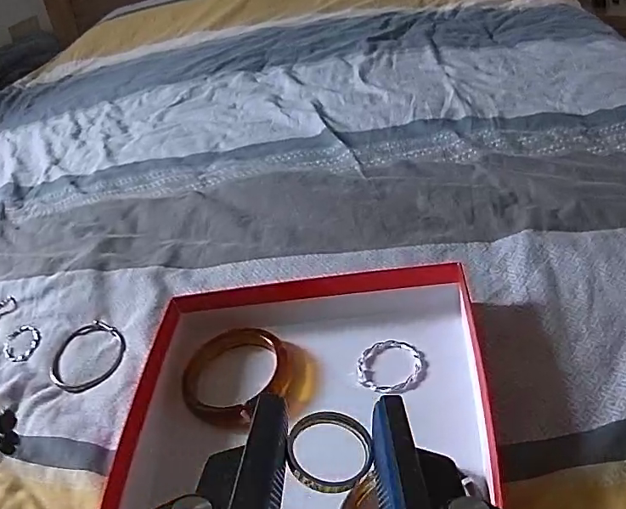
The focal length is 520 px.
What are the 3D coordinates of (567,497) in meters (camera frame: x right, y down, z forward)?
(0.130, 0.124, 0.225)

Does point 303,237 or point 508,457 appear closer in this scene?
point 508,457

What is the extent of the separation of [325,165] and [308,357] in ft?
0.895

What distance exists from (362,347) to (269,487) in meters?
0.260

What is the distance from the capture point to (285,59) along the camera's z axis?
0.952m

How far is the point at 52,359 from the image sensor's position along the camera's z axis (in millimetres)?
400

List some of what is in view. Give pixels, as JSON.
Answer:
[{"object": "red-rimmed box", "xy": [467, 341]}, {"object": "thin metal bangle", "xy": [326, 453]}]

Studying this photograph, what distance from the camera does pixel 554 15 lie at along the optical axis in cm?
96.7

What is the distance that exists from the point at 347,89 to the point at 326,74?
101mm

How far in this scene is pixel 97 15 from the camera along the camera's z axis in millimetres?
1757

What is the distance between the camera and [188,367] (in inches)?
13.70

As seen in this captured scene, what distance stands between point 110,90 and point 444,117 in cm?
79.5

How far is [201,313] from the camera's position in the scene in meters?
0.373

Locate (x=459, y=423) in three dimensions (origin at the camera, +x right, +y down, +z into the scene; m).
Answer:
(0.083, 0.096, 0.279)

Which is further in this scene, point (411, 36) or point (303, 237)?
point (411, 36)

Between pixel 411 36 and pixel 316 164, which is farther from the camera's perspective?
pixel 411 36

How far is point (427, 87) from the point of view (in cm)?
70.6

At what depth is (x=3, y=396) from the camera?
368 millimetres
